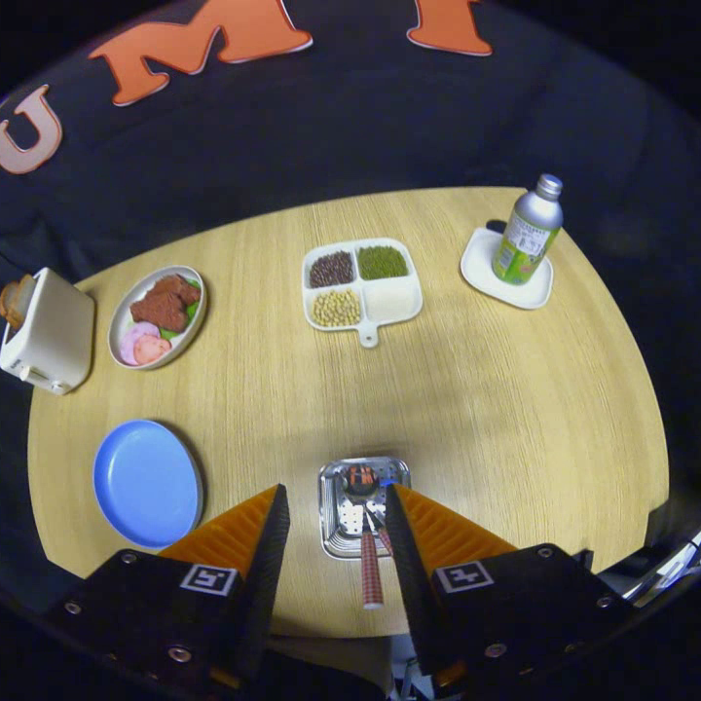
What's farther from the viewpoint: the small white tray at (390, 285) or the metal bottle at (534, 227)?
the small white tray
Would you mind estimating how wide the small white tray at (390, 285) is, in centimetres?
15.5 centimetres
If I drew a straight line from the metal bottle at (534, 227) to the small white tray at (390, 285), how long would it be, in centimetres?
20.3 centimetres
